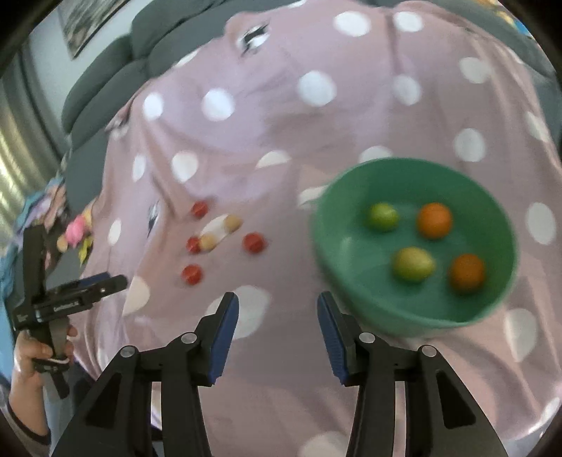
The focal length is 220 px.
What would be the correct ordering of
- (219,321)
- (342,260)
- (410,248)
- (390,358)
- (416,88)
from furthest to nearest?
(416,88)
(342,260)
(410,248)
(219,321)
(390,358)

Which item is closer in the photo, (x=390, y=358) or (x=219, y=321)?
(x=390, y=358)

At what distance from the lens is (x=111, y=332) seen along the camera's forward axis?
0.858 feet

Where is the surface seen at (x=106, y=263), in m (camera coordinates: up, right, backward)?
(-0.057, -0.438, -0.415)

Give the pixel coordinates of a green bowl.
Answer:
[355,281]

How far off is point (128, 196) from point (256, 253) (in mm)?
436

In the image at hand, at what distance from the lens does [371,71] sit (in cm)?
29.3

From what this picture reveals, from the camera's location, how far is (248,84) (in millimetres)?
336

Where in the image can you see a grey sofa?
(105, 81)

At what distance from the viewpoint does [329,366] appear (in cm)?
15.4

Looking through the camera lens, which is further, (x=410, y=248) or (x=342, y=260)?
(x=342, y=260)

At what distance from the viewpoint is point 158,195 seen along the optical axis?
40.1 centimetres

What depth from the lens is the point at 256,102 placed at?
35.7 centimetres

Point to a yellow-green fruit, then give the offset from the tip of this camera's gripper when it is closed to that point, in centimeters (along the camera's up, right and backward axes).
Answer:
(413, 264), offset (1.4, 12.6, -4.7)

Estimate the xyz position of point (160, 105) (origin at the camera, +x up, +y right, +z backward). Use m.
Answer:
(0.319, -0.282, -0.382)

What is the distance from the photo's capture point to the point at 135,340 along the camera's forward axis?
0.209 metres

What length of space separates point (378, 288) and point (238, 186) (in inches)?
11.91

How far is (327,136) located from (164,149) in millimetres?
360

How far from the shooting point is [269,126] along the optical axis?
38.6cm

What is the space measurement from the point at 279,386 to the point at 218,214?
311 mm
